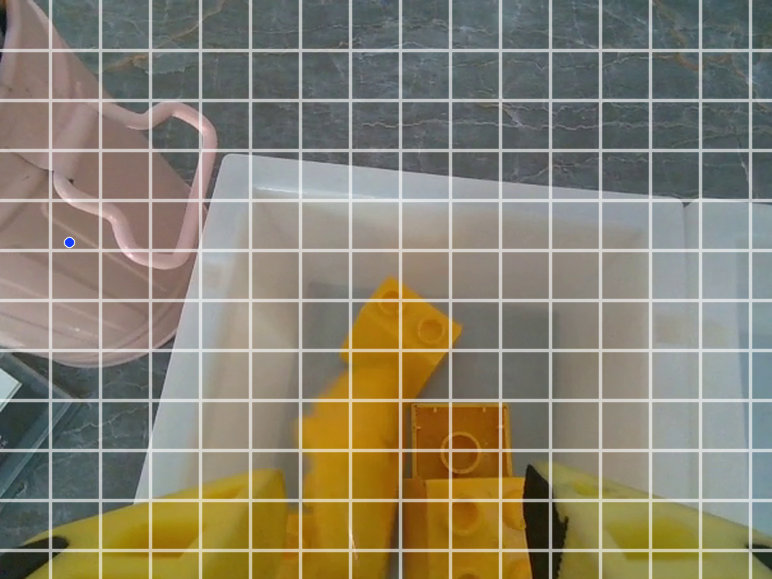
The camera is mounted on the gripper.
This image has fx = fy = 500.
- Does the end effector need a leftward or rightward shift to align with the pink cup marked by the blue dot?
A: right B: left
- B
